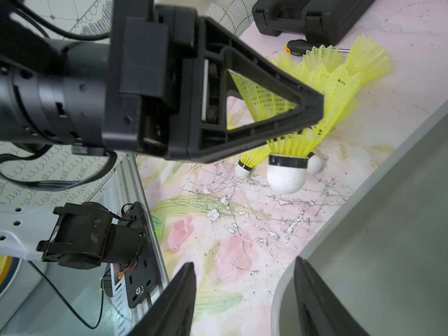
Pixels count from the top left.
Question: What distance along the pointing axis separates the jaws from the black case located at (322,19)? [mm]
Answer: 328

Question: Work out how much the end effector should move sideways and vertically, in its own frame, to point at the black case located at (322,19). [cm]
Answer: right 13.3, up 15.2

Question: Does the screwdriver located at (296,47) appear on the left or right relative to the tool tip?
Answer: right

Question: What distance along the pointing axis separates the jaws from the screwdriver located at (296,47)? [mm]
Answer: 371

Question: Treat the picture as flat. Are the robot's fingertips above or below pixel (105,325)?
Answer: above

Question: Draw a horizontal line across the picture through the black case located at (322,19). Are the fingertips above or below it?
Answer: below

